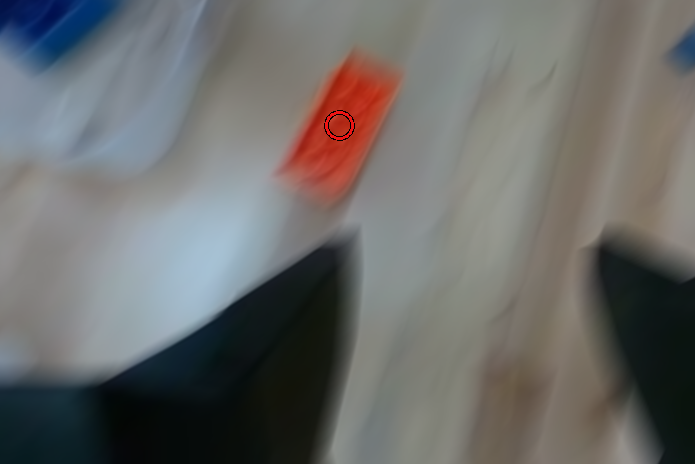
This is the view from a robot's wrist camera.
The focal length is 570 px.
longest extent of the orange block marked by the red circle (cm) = 6.7
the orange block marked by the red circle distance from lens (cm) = 28.3
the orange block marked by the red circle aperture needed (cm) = 3.1
